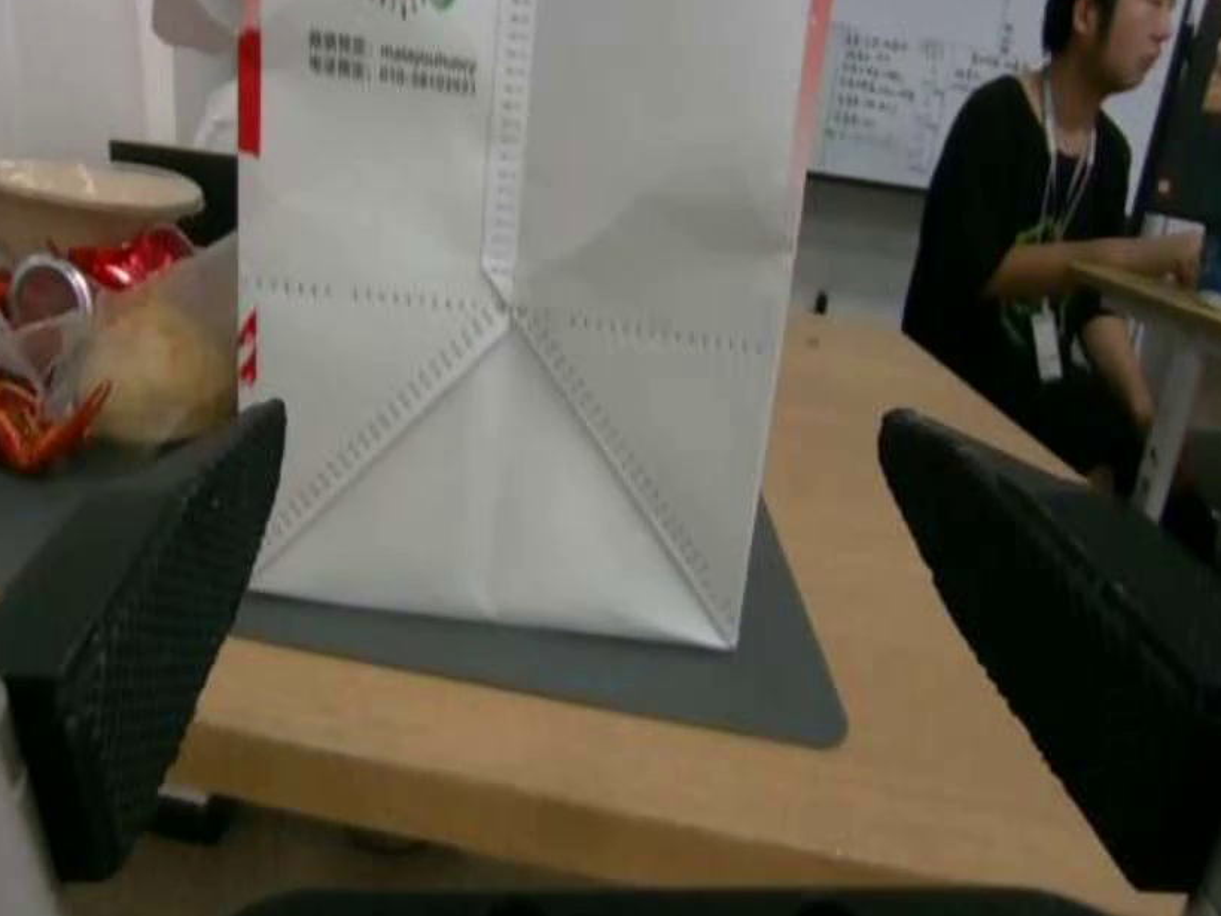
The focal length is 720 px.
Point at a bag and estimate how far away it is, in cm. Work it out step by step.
Pixel: (527, 72)
Edge pixels: (240, 242), (792, 251)
Apparent size = √((792 − 240)² + (251 − 242)²) = 552 px
Actual size ≈ 18.6 cm
Depth = focal length × actual size / apparent size = 720 × 18.6 / 552 = 24.3 cm
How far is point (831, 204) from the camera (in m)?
2.717
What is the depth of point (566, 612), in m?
0.266
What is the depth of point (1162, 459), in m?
1.047
